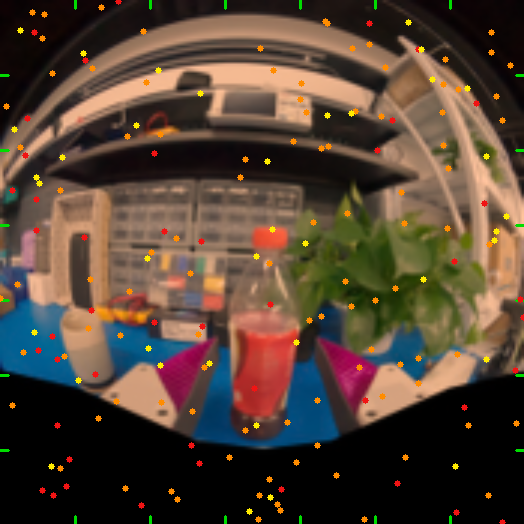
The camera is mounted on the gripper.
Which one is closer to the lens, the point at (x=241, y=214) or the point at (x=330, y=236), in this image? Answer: The point at (x=330, y=236)
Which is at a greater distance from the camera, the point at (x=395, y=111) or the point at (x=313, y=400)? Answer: The point at (x=395, y=111)
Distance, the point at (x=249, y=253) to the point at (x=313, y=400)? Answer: 41.0 centimeters
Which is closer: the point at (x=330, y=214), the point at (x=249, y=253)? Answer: The point at (x=249, y=253)
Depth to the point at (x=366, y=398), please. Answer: 6.8 centimeters
